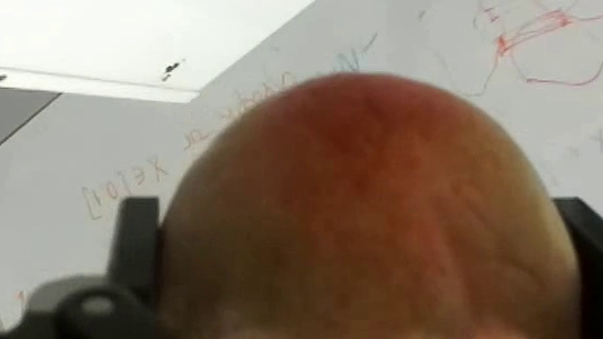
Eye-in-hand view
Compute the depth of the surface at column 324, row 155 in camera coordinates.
0.140 meters
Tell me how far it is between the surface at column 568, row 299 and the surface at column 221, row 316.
0.058 meters
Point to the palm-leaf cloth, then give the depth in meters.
I don't see the palm-leaf cloth anywhere in the frame.
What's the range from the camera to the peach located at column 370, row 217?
0.133 meters
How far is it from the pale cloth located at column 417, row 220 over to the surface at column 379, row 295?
I can't see the pale cloth here.
